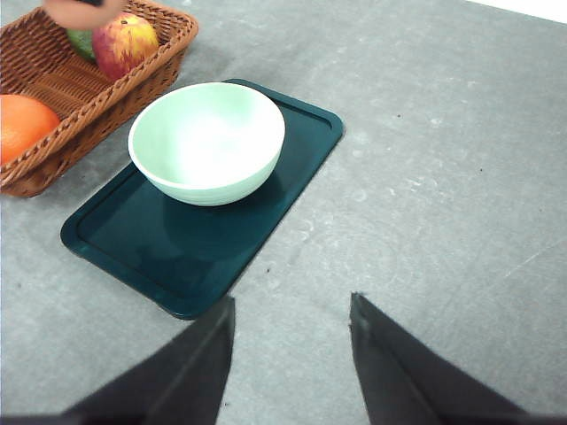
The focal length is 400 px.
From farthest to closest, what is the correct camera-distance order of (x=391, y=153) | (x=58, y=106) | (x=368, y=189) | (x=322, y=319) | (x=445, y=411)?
(x=58, y=106) > (x=391, y=153) > (x=368, y=189) > (x=322, y=319) > (x=445, y=411)

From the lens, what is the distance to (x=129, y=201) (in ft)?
1.24

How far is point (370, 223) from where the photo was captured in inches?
14.44

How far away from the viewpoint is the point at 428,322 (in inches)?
12.28

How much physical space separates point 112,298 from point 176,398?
279 millimetres

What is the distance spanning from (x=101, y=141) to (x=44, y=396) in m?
0.25

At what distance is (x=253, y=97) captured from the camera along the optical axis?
0.39 metres

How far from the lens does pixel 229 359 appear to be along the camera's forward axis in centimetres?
11.3

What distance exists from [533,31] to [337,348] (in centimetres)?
52.3

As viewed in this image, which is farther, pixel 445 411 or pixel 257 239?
pixel 257 239

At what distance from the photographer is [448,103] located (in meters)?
0.46

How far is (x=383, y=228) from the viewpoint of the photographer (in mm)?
363

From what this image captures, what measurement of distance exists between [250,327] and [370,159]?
209 mm

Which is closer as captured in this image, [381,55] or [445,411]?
[445,411]

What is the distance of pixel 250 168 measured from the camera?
15.42 inches

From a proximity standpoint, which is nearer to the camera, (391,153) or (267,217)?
(267,217)

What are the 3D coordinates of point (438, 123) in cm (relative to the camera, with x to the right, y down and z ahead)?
(16.3, -9.7, 44.4)

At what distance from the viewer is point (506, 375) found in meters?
0.29

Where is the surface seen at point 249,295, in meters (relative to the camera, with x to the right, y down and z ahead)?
(-0.034, 0.068, 0.325)

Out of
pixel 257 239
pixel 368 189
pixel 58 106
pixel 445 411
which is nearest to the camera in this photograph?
pixel 445 411

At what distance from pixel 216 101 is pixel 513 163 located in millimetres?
305

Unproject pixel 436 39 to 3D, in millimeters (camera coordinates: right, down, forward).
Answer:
(195, -231, 540)

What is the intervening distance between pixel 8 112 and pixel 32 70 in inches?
5.69
